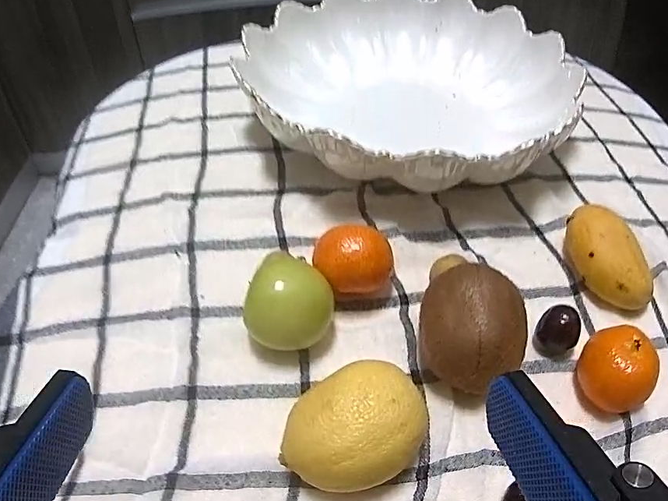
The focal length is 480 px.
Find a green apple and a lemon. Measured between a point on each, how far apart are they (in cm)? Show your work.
Green apple: pixel (288, 305), depth ~ 23.0 cm
Lemon: pixel (357, 428), depth ~ 17.2 cm
Difference in the image plane ~ 4.8 cm
Depth difference = 23.0 - 17.2 = 5.8 cm
Total distance = sqrt(difference in the image plane**2 + depth difference**2) = sqrt(4.8**2 + 5.8**2) = 7.5 cm
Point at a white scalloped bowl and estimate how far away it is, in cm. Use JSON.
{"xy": [405, 86], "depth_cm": 42.3}
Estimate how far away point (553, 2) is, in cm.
75.1
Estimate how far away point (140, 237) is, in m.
0.32
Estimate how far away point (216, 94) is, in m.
0.45
